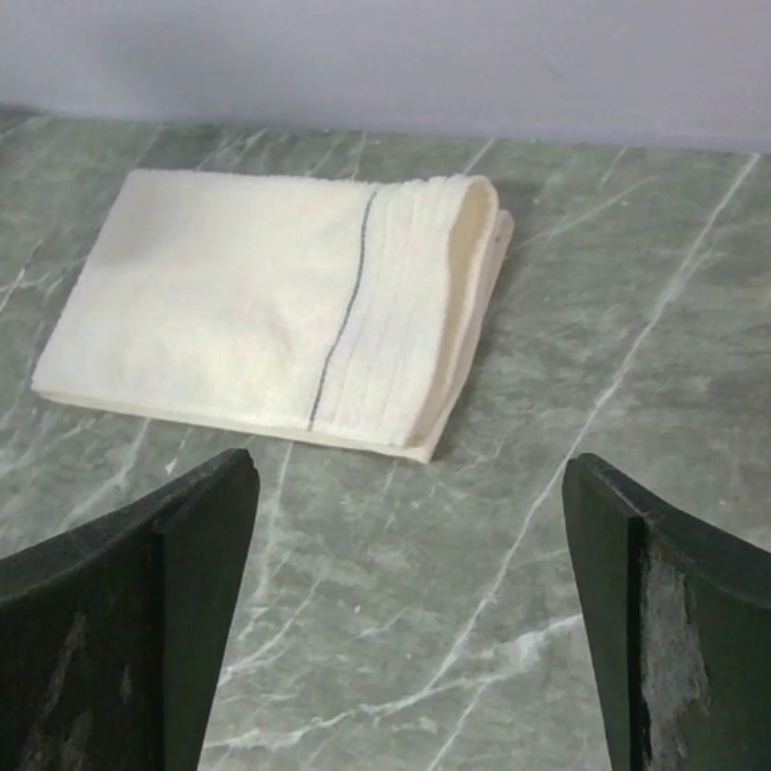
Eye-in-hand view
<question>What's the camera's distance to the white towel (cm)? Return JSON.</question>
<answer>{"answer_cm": 41.5}</answer>
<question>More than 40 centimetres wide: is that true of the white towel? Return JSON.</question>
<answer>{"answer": false}</answer>
